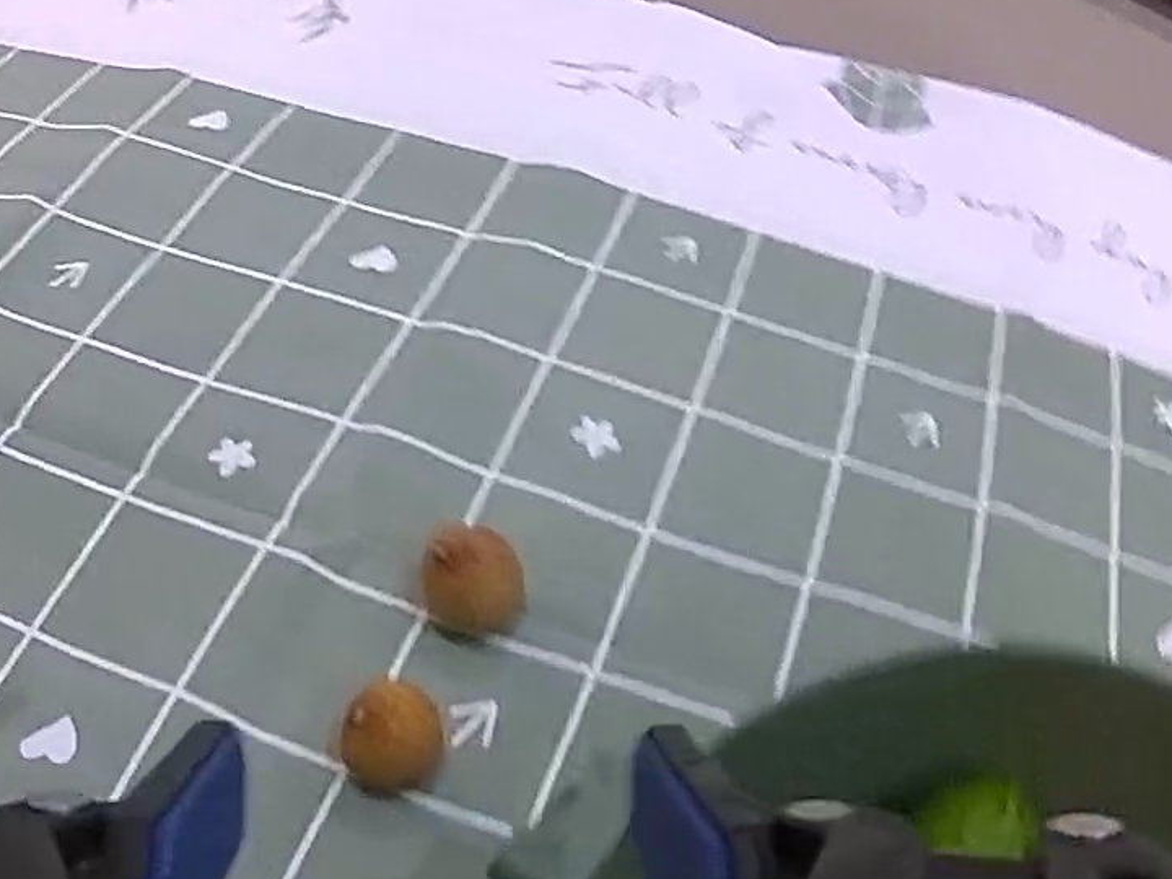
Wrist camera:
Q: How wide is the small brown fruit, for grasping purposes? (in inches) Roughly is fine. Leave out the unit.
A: 1
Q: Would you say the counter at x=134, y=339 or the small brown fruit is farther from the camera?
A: counter
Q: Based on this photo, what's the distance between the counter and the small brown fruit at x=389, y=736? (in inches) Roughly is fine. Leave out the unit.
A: 7
